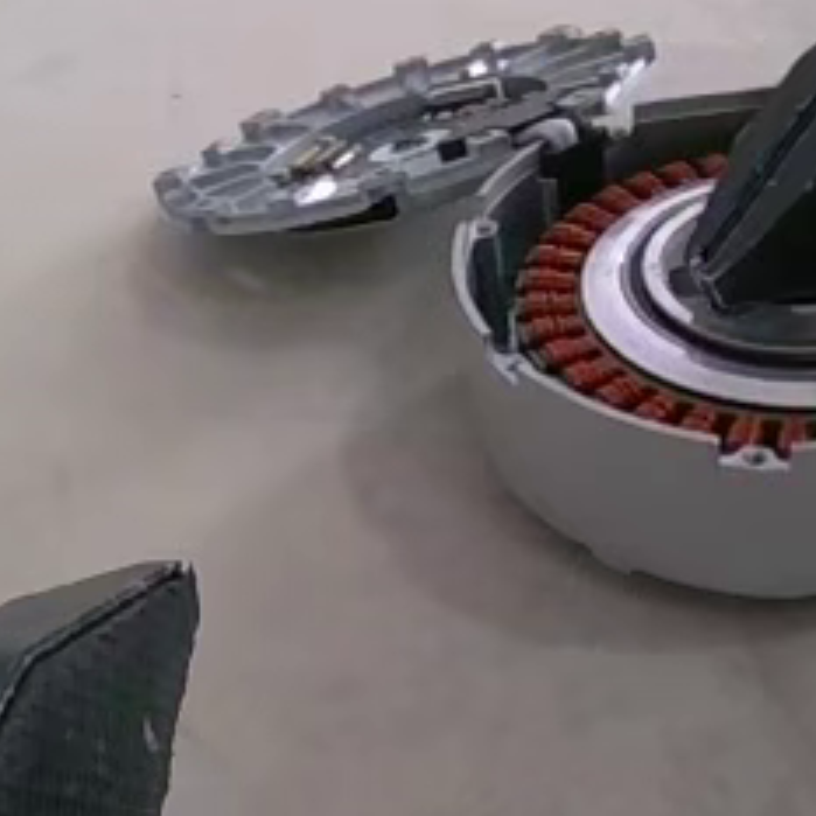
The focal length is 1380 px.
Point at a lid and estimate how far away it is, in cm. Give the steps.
Pixel: (404, 138)
Edge pixels: (168, 216), (653, 54)
Size in the image = √((653 − 168)² + (216 − 54)²) = 511 px
Actual size ≈ 9.1 cm
Distance = focal length × actual size / size in the image = 1380 × 9.1 / 511 = 24.6 cm
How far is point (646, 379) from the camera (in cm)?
18.0
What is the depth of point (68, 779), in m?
0.078
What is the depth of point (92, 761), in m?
0.082
